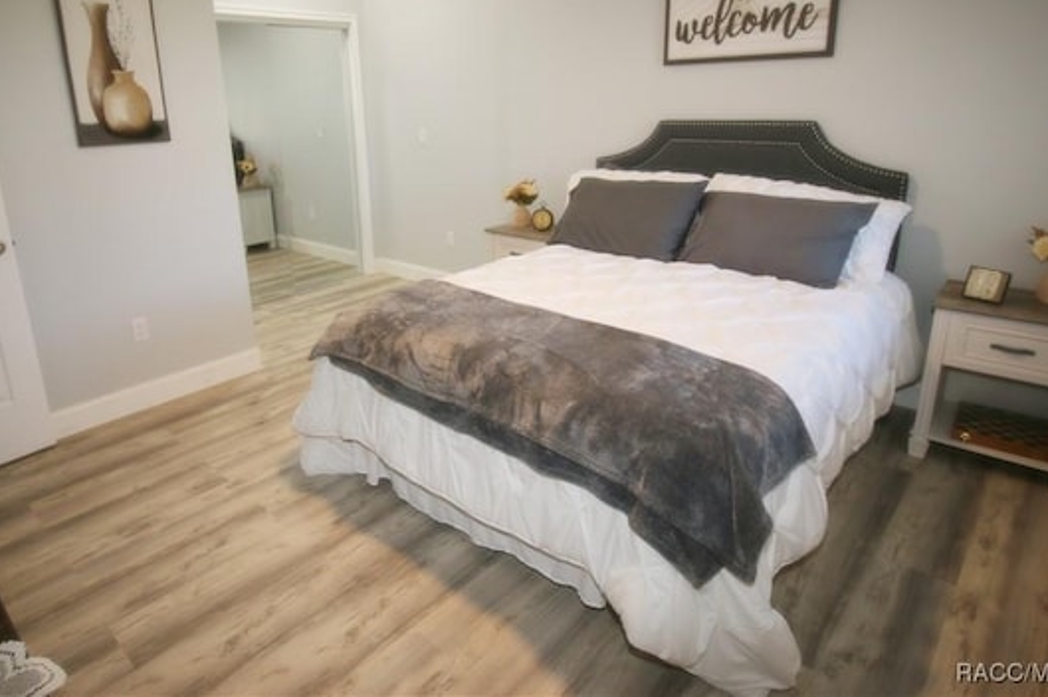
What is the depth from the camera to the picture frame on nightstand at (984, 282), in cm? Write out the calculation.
Edge pixels: (964, 279), (1008, 288)
Physical size across the line of sight: about 16.5 cm
Size in the image = sqrt((1008 - 964)^2 + (288 - 279)^2) = 45 px
Focal length: about 620 px
Distance from the camera = focal length * physical size / size in the image = 620 * 16.5 / 45 = 227.3 cm
